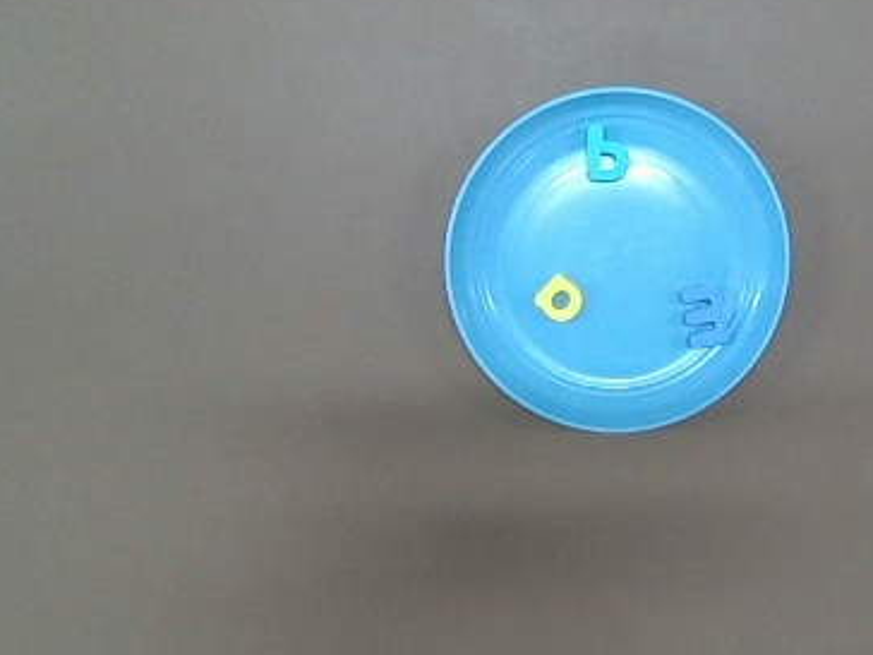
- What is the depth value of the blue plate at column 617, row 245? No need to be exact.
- 55 cm
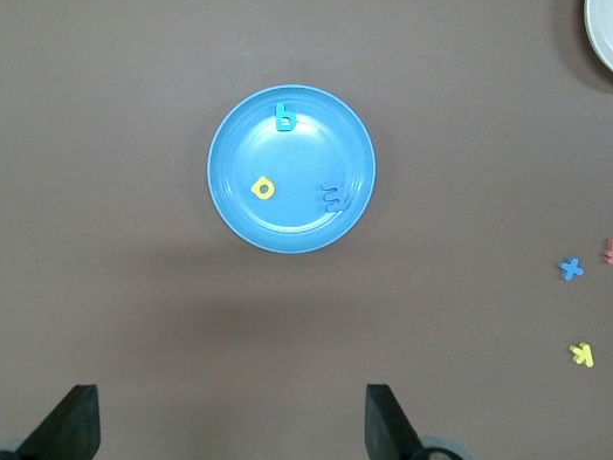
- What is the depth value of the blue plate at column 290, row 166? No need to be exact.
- 55 cm
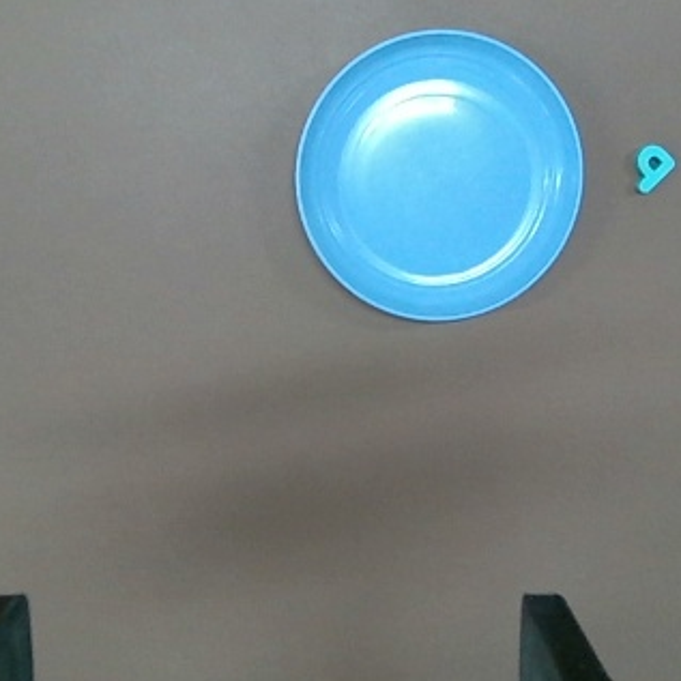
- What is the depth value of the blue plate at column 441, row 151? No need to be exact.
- 58 cm
